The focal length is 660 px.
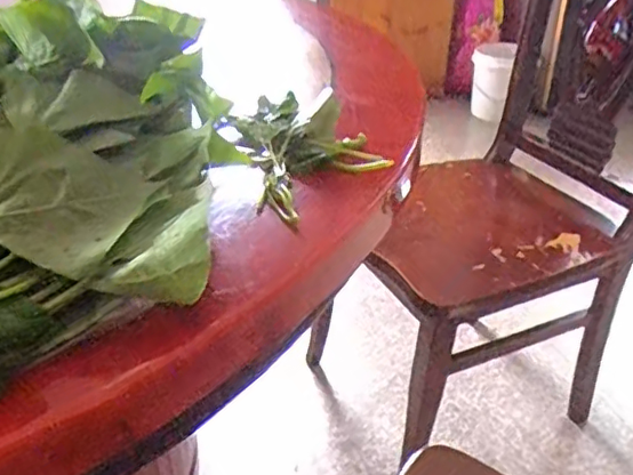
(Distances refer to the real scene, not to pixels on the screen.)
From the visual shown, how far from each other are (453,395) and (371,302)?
33.5 cm

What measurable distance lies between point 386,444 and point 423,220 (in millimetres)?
443

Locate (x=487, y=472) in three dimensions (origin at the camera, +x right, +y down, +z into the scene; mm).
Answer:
(170, 234, 654)

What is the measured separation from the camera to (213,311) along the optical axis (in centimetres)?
33.5

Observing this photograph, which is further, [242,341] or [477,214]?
[477,214]

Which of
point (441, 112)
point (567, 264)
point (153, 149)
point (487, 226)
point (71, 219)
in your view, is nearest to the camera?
point (71, 219)

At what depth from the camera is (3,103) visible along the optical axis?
35.4 cm

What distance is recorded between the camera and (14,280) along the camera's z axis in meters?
0.311

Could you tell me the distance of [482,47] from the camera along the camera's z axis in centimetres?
250.4

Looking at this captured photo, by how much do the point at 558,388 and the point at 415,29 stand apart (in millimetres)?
1650

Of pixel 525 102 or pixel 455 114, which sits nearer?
pixel 525 102

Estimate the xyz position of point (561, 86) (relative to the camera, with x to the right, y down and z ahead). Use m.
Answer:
(0.429, -0.265, 1.152)

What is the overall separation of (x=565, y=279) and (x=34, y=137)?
2.803ft

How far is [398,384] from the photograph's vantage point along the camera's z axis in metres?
1.352

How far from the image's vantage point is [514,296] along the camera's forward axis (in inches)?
37.91

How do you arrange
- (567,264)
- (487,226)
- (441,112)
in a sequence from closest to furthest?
1. (567,264)
2. (487,226)
3. (441,112)

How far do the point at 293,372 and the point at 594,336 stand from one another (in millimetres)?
575

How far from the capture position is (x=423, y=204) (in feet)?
3.750

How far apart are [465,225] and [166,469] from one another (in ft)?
2.025

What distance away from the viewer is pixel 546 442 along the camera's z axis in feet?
4.042

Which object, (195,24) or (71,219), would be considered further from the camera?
(195,24)

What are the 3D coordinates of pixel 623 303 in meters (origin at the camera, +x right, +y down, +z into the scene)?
(0.730, 0.156, 1.564)

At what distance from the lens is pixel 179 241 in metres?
0.312
